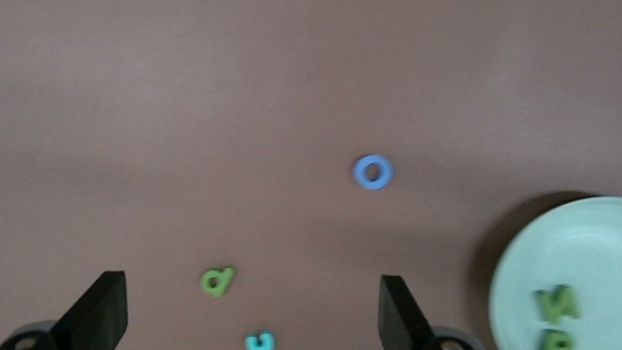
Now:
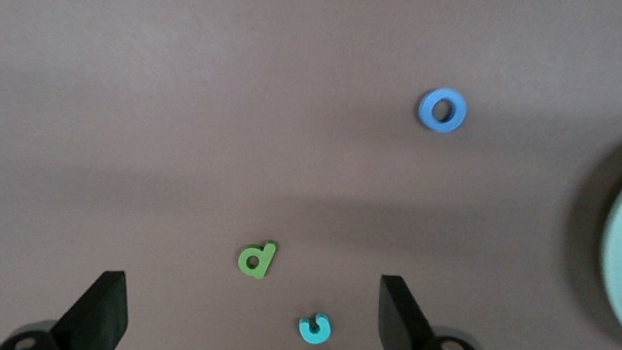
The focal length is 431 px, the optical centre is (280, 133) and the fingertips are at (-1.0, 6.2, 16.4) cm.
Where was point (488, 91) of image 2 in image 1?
[410, 160]
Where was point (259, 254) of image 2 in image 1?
[219, 276]
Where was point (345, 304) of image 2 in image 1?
[288, 324]
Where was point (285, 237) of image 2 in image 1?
[242, 264]
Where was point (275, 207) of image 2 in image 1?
[235, 238]
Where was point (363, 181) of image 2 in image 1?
[307, 222]
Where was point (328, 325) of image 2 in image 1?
[272, 340]
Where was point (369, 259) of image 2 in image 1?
[311, 288]
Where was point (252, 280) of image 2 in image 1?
[210, 298]
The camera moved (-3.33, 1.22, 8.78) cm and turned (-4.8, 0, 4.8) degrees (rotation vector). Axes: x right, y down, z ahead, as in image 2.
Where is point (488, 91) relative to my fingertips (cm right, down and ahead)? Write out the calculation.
Match in image 1: (410, 160)
Lens distortion: small
Corrected for the turn = (410, 160) rotated by (4.8, 0, -4.8) degrees = (410, 113)
Shift in x = 410 - 488 = -78 px
Pixels from centre = 410 - 280 = 130 px
Depth = (focal length * move right - pixels from centre * move ahead) / shift = (431 * (-3.33) - 130 * 8.78) / (-78) = (-1435.23 - 1141.4) / (-78) = -2576.63 / (-78) = 33.0 cm
Right of the camera = (x - centre x) * depth / focal length = (488 - 280) * 33.0 / 431 = 15.9 cm
Down from the camera = (y - centre y) * depth / focal length = (91 - 133) * 33.0 / 431 = -3.2 cm
Offset = (right, down, depth) - fingertips = (15.9, -3.2, 33.0) - (-1.0, 6.2, 16.4) = (16.9, -9.4, 16.6) cm
Between the fingers? no
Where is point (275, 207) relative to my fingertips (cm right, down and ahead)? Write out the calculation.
Match in image 1: (235, 238)
Lens distortion: small
Corrected for the turn = (235, 238) rotated by (4.8, 0, -4.8) degrees = (243, 204)
Shift in x = 243 - 275 = -32 px
Pixels from centre = 243 - 280 = -37 px
Depth = (focal length * move right - pixels from centre * move ahead) / shift = (431 * (-3.33) - (-37) * 8.78) / (-32) = (-1435.23 - (-324.86)) / (-32) = -1110.37 / (-32) = 34.7 cm
Right of the camera = (x - centre x) * depth / focal length = (275 - 280) * 34.7 / 431 = -0.4 cm
Down from the camera = (y - centre y) * depth / focal length = (207 - 133) * 34.7 / 431 = 6.0 cm
Offset = (right, down, depth) - fingertips = (-0.4, 6.0, 34.7) - (-1.0, 6.2, 16.4) = (0.6, -0.2, 18.3) cm
Between the fingers? no
